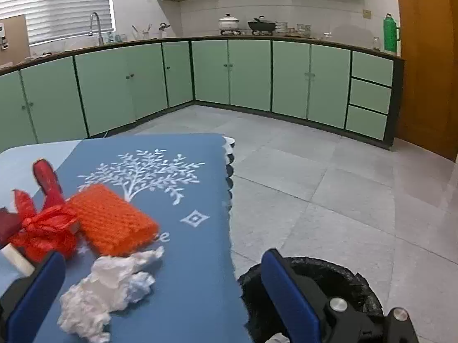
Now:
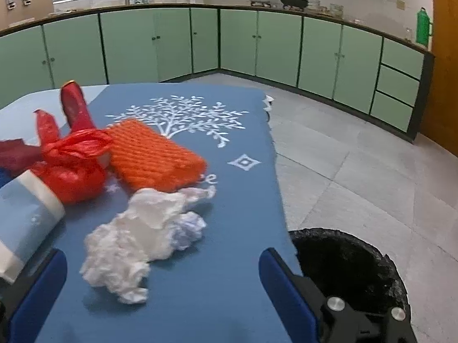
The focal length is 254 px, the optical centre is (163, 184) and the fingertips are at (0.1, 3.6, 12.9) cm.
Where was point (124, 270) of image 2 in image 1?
[89, 321]
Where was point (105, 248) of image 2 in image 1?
[73, 306]
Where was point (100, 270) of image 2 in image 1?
[72, 321]
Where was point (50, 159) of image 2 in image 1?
[28, 231]
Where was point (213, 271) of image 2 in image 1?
[161, 317]
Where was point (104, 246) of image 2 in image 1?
[73, 304]
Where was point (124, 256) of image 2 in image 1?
[88, 311]
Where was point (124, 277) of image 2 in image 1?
[89, 326]
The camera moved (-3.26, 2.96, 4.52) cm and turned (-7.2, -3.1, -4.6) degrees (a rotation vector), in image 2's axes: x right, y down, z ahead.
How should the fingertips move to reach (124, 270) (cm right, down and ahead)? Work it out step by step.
Match in image 1: (89, 321)
Lens distortion: too large to triangulate
Estimated depth ≈ 13.8 cm
Right of the camera ≈ -2.3 cm
Down from the camera ≈ 4.9 cm
From the fingertips = (right, down, depth) − fingertips = (-2.3, 4.9, 13.8) − (0.1, 3.6, 12.9) = (-2.4, 1.3, 0.9) cm
Would the fingertips close on that exact spot? maybe
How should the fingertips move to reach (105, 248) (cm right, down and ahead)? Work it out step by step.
Match in image 1: (73, 306)
Lens distortion: too large to triangulate
Estimated depth ≈ 13.7 cm
Right of the camera ≈ -3.3 cm
Down from the camera ≈ 3.6 cm
From the fingertips = (right, down, depth) − fingertips = (-3.3, 3.6, 13.7) − (0.1, 3.6, 12.9) = (-3.4, 0.0, 0.8) cm
Would the fingertips close on that exact spot? maybe
